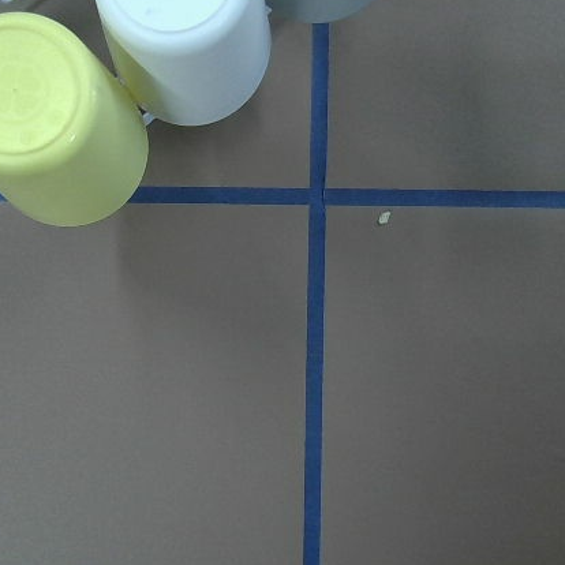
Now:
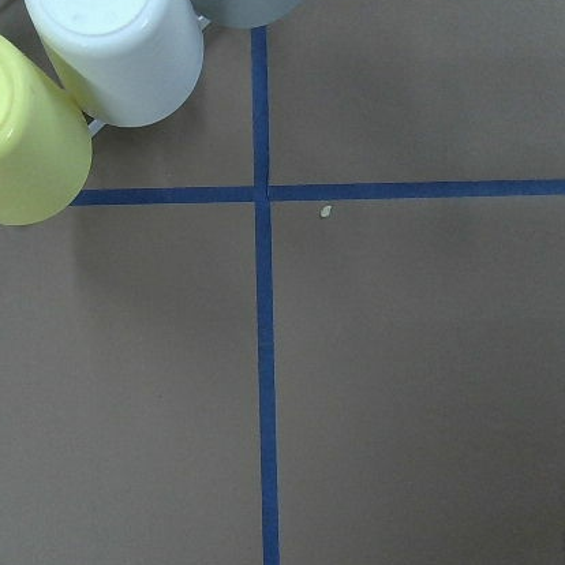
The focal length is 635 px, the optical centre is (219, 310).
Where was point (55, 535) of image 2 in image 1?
[89, 542]
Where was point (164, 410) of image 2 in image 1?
[206, 419]
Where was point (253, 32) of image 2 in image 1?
[317, 24]
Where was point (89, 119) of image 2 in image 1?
[143, 113]
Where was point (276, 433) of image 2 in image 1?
[322, 448]
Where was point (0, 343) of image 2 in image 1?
[39, 343]
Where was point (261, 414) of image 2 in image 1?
[307, 427]
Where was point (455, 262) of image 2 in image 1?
[518, 277]
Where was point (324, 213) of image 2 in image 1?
[382, 220]
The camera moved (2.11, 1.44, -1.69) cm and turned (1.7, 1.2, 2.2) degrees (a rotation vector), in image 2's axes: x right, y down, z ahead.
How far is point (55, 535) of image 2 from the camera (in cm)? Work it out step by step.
Match in image 1: (89, 542)
Lens distortion: small
With the camera's turn undone = (89, 542) rotated by (-1.7, -1.2, -2.2) degrees = (83, 570)
Parallax in y = 570 − 535 = 35 px
Pixels from centre = 570 − 310 = 260 px
Depth = (focal length × move down − pixels from centre × move ahead) ÷ parallax = (635 × 1.44 − 260 × (-1.69)) ÷ 35 = (914.4 − (-439.4)) ÷ 35 = 1353.8 ÷ 35 = 38.7 cm
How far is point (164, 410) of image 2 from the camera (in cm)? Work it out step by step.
Match in image 1: (206, 419)
Lens distortion: small
With the camera's turn undone = (206, 419) rotated by (-1.7, -1.2, -2.2) degrees = (197, 439)
Parallax in x = 197 − 164 = 33 px
Pixels from centre = 197 − 219 = -22 px
Depth = (focal length × move right − pixels from centre × move ahead) ÷ parallax = (635 × 2.11 − (-22) × (-1.69)) ÷ 33 = (1339.85 − 37.18) ÷ 33 = 1302.67 ÷ 33 = 39.5 cm
